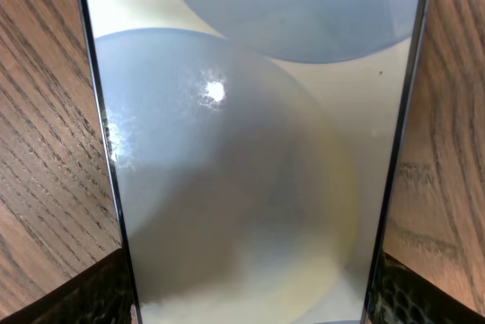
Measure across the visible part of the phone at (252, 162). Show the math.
Physical size ≈ 7.6 cm
Edges: (107, 162), (395, 162)
Size in pixels = 395 - 107 = 288 px
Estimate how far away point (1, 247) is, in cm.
9.7
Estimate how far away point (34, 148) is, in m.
0.085
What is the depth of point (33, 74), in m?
0.078
